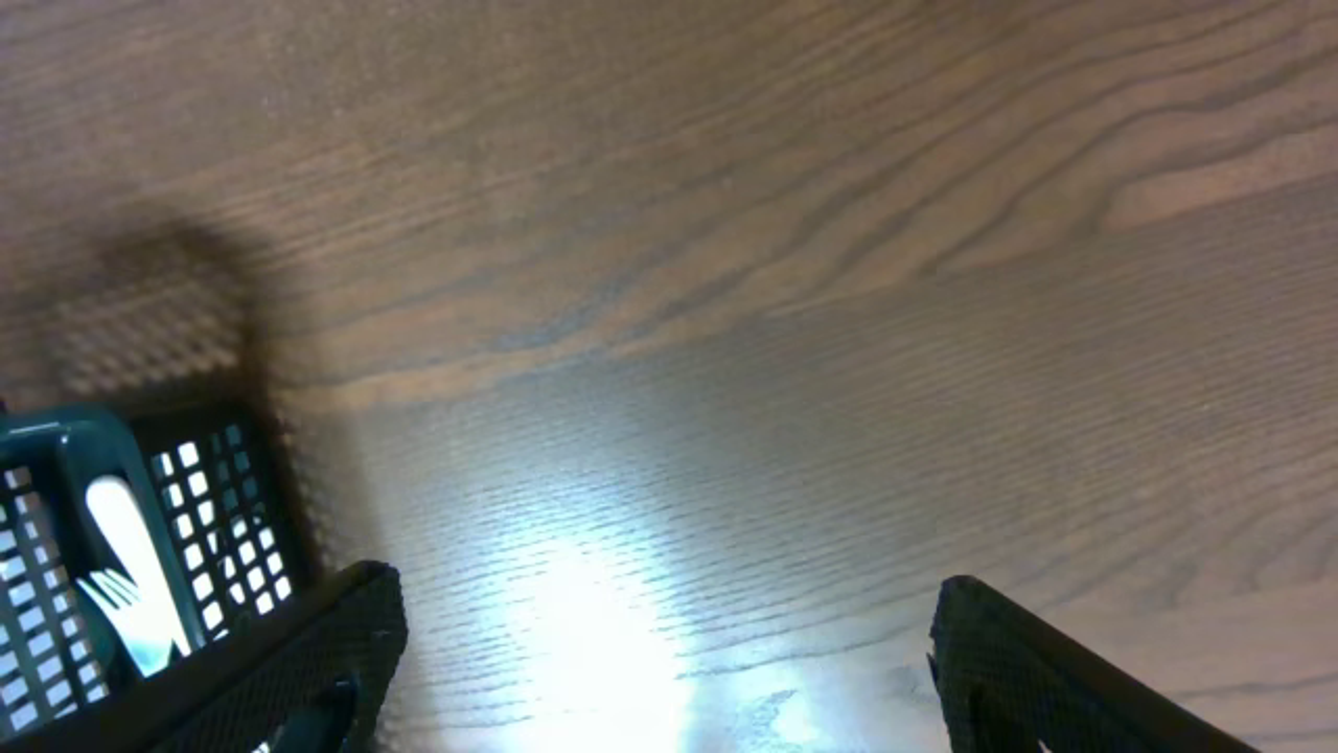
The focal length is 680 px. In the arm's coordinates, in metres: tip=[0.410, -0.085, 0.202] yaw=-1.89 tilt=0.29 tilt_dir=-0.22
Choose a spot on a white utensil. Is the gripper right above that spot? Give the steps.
White utensil: pixel (109, 498)
Where the gripper would land: (679, 384)
Gap right in the image: about -0.270 m
Gap up in the image: about -0.057 m
Image right, in the arm's axes = (cos(yaw), sin(yaw)) = (cos(-1.89), sin(-1.89)) = (-0.314, -0.949)
Image up, in the arm's axes = (-sin(yaw), cos(yaw)) = (0.949, -0.314)
Move = gap right * image right + gap up * image up = -0.270 * (-0.314, -0.949) + (-0.057) * (0.949, -0.314) = (0.031, 0.274) m
New position = tip + move = (0.410, -0.085) + (0.031, 0.274) = (0.441, 0.189) m
Distance to move = sqrt(0.031^2 + 0.274^2) = 0.276 m
Lined up (within 0.02 m)? 0.276 >= 0.02, so no
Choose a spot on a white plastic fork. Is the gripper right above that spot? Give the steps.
White plastic fork: pixel (132, 615)
Where the gripper would land: (679, 384)
Gap right in the image: about -0.264 m
Gap up in the image: about -0.116 m
Image right, in the arm's axes = (cos(yaw), sin(yaw)) = (cos(-1.89), sin(-1.89)) = (-0.314, -0.949)
Image up, in the arm's axes = (-sin(yaw), cos(yaw)) = (0.949, -0.314)
Move = gap right * image right + gap up * image up = -0.264 * (-0.314, -0.949) + (-0.116) * (0.949, -0.314) = (-0.027, 0.287) m
New position = tip + move = (0.410, -0.085) + (-0.027, 0.287) = (0.383, 0.202) m
Distance to move = sqrt((-0.027)^2 + 0.287^2) = 0.288 m
Lined up (within 0.02 m)? 0.288 >= 0.02, so no
